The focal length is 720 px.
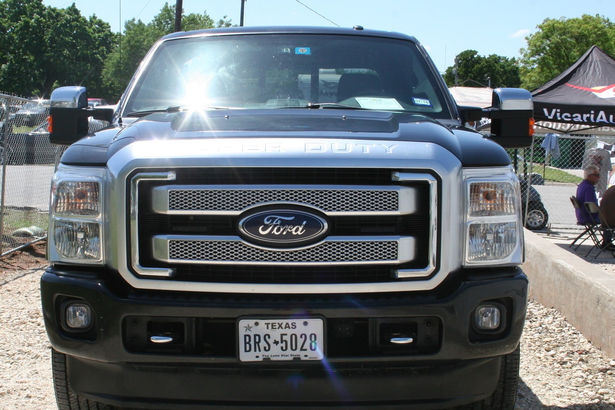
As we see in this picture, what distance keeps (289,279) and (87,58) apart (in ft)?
259

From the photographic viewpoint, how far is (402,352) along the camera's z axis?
279cm

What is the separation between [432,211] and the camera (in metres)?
2.78

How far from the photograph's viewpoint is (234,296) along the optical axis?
9.08 feet

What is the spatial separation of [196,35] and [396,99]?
1.32 metres

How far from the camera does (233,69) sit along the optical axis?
13.2 feet

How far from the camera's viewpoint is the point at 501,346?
9.47 feet

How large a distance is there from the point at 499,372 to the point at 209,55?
2359 mm

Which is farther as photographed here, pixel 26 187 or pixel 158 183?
pixel 26 187

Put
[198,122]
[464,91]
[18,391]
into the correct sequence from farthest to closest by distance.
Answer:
[464,91]
[18,391]
[198,122]

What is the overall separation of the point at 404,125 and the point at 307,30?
1381 millimetres

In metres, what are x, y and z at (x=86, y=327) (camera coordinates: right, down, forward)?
(-0.87, 0.48, 2.78)

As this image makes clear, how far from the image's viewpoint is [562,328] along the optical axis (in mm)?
5680

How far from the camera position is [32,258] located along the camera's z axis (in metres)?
8.12

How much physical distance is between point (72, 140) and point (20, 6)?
78.7m

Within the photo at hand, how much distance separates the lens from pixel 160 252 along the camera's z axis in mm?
2735

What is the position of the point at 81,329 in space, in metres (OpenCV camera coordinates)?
(-0.89, 0.49, 2.79)

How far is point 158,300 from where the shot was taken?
2707mm

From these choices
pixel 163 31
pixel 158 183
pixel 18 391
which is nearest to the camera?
pixel 158 183

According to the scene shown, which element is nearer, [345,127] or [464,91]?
[345,127]

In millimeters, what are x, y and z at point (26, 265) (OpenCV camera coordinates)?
(-3067, 655, 7701)

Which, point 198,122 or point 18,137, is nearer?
point 198,122

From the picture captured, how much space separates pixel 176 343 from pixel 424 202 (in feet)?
3.63
